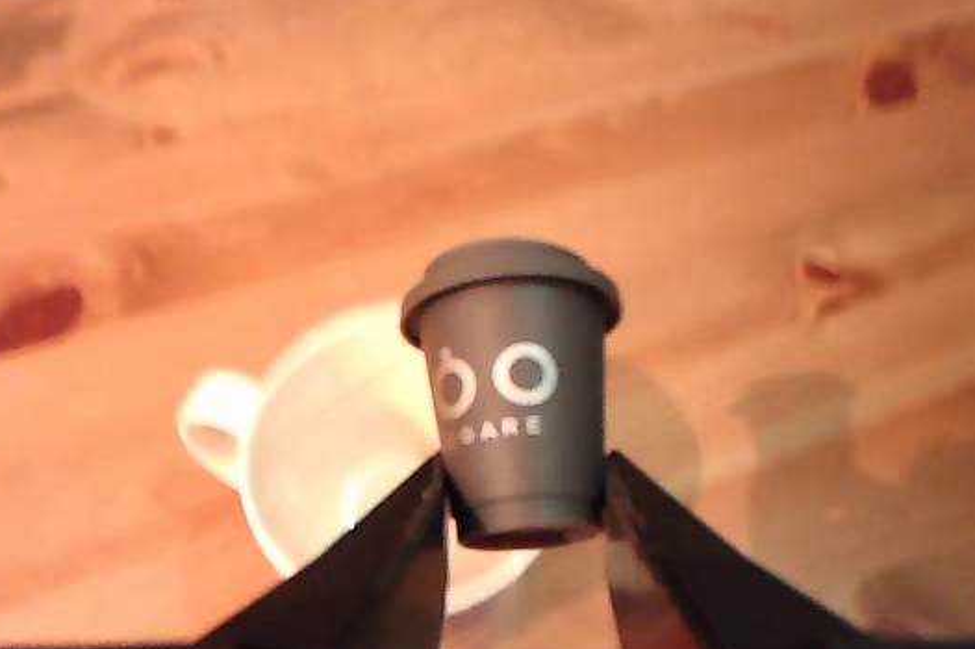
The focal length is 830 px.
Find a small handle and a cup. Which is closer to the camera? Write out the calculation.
Small handle: pixel (221, 407), depth ~ 22.6 cm
Cup: pixel (510, 316), depth ~ 12.0 cm
Comparison: 12.0 < 22.6
Closer to the camera: cup
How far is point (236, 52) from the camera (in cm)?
41.7
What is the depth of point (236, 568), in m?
0.268
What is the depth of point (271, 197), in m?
0.361
